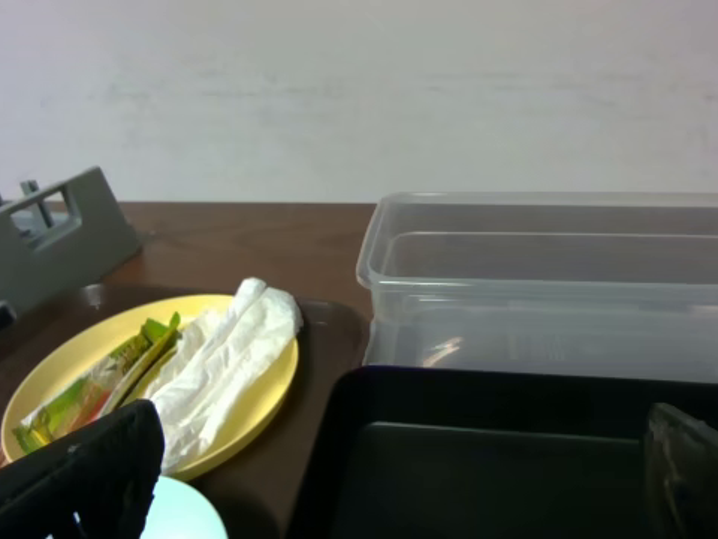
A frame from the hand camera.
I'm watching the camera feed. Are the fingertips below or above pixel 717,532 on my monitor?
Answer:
In the photo, the fingertips are above pixel 717,532.
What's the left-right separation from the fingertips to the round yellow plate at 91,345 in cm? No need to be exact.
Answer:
23 centimetres left, more or less.
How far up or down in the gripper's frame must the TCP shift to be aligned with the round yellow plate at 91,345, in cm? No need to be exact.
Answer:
It's 13 centimetres down in the gripper's frame.
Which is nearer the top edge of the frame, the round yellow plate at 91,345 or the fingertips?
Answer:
The round yellow plate at 91,345 is nearer the top of the frame than the fingertips.
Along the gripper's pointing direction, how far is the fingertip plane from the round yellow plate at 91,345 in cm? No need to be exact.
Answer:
Looks like 23 centimetres.
